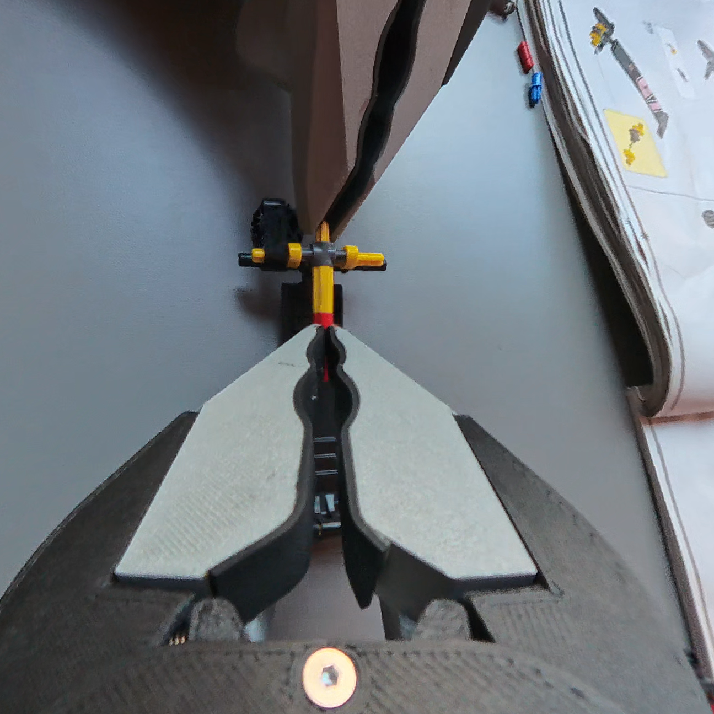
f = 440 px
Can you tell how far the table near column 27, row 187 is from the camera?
15.2 cm
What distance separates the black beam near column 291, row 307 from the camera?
16.6 cm
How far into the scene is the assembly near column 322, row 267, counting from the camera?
15.5 cm
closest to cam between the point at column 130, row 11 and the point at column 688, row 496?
The point at column 130, row 11
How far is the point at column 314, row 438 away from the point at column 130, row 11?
18.9 cm
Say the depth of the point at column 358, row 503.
7.5 cm
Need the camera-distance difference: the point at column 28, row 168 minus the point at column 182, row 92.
-2.8 cm
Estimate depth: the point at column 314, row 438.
15.3 cm
